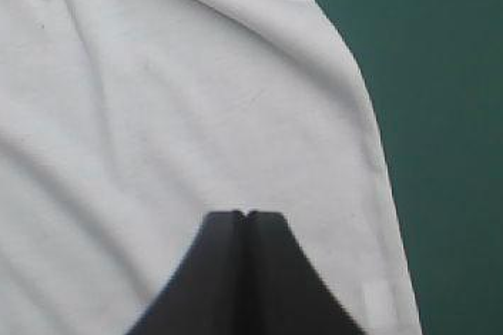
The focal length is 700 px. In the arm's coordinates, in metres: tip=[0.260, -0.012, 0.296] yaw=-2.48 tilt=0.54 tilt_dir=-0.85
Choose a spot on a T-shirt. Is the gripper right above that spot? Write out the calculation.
T-shirt: at (40, 83)
Where the gripper would land: (251, 223)
Gap right in the image ≈ -0.103 m
Gap up in the image ≈ 0.065 m
Image right, in the arm's axes = (cos(yaw), sin(yaw)) = (cos(-2.48), sin(-2.48)) = (-0.789, -0.614)
Image up, in the arm's axes = (-sin(yaw), cos(yaw)) = (0.614, -0.789)
Move = gap right × image right + gap up × image up = -0.103 × (-0.789, -0.614) + 0.065 × (0.614, -0.789) = (0.121, 0.012) m
Goal = tip + move = (0.260, -0.012) + (0.121, 0.012) = (0.381, 0.000) m
Length of the move = √(0.121² + 0.012²) = 0.122 m
Lined up (within 0.02 m)? 0.122 ≥ 0.02, so no
